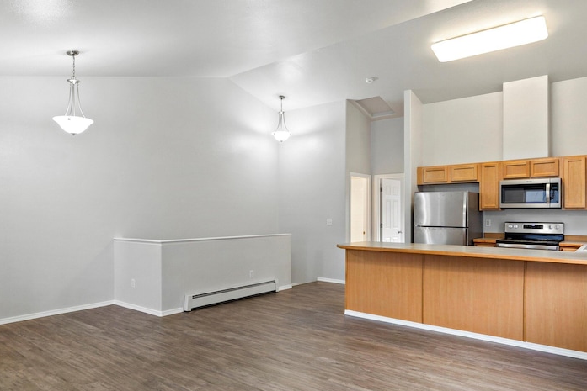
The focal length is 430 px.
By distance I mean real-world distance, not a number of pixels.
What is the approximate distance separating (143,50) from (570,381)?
4698mm

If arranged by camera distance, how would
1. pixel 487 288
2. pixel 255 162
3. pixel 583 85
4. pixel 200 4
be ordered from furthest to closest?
1. pixel 255 162
2. pixel 583 85
3. pixel 487 288
4. pixel 200 4

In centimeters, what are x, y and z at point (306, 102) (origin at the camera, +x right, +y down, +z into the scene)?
(22, -164, 765)

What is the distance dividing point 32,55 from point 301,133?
4.73 m

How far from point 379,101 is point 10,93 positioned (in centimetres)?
547

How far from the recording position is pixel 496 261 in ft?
13.3

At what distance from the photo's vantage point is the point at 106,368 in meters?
3.22

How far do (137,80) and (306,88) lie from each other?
267 centimetres

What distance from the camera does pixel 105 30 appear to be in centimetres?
361

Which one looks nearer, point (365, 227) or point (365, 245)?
point (365, 245)

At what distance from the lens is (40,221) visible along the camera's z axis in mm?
4933

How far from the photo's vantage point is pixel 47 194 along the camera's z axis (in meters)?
5.01

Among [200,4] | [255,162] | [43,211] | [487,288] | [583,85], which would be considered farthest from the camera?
[255,162]

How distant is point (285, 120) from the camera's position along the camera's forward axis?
814 cm

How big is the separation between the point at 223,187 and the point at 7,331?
376cm

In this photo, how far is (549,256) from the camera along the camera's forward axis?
3714mm

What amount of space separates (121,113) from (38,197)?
1.57 metres

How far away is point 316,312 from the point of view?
520 centimetres

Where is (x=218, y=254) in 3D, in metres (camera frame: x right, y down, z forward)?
(-1.03, 0.81, 5.77)

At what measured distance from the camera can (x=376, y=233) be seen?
319 inches

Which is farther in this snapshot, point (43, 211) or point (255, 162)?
point (255, 162)

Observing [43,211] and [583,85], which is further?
[583,85]

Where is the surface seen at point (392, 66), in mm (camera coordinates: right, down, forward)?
(1368, -1799, 6162)
